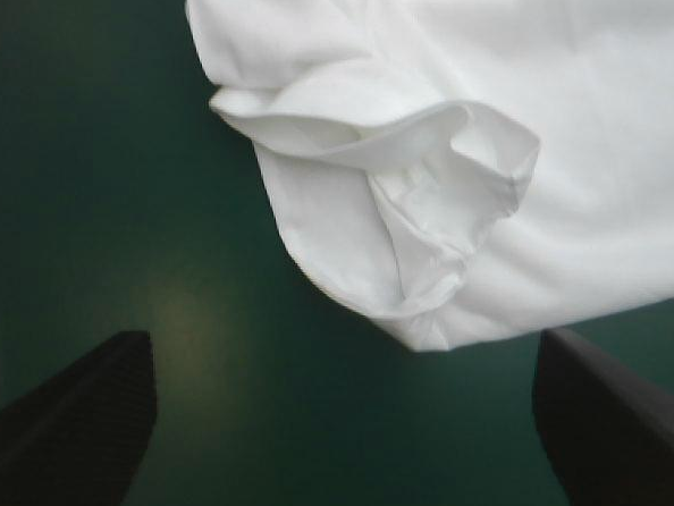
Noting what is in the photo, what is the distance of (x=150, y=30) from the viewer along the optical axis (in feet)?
0.927

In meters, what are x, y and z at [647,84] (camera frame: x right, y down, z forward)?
(0.144, -0.078, 0.258)

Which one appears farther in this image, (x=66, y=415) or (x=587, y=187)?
(x=587, y=187)

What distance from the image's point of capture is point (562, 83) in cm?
26.2

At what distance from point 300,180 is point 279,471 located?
0.145 metres

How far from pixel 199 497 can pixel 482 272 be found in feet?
0.593

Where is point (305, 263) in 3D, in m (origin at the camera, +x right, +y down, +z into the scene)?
(-0.015, 0.005, 0.277)

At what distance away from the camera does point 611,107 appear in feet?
0.852

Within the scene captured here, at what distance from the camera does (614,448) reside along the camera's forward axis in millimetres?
91

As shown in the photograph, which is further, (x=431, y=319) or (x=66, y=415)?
(x=431, y=319)

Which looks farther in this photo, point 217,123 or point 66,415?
point 217,123

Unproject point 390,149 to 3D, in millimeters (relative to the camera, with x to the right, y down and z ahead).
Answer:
(24, -46, 245)

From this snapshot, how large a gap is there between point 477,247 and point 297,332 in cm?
9.7

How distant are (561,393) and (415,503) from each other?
198 mm

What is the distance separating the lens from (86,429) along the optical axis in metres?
0.094

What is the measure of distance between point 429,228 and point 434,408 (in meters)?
0.090

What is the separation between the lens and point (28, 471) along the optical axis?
7.8cm

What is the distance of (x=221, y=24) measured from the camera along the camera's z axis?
24.8 cm

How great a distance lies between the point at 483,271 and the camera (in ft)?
0.877

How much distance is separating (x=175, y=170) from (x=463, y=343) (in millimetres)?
167

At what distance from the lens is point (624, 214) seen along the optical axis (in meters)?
0.262
